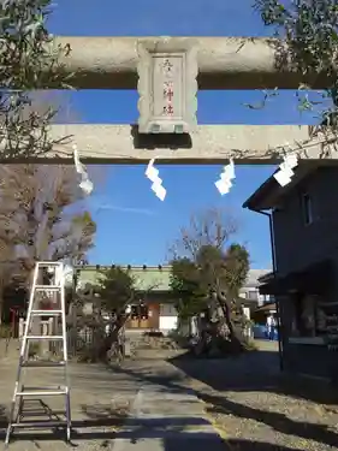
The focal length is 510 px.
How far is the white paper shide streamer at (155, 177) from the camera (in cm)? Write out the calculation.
Edges: (149, 161), (163, 200)
Physical size ≈ 33.5 cm
Apparent size = √((163 - 149)² + (200 - 161)²) = 41 px
Distance = focal length · physical size / apparent size = 510 · 33.5 / 41 = 416.7 cm
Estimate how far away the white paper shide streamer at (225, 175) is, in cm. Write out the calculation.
Edges: (234, 162), (217, 190)
Physical size ≈ 26.7 cm
Apparent size = √((234 - 217)² + (190 - 162)²) = 33 px
Distance = focal length · physical size / apparent size = 510 · 26.7 / 33 = 412.6 cm
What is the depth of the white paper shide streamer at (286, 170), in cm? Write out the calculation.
Edges: (296, 154), (278, 183)
Physical size ≈ 27.8 cm
Apparent size = √((296 - 278)² + (183 - 154)²) = 34 px
Distance = focal length · physical size / apparent size = 510 · 27.8 / 34 = 417.0 cm
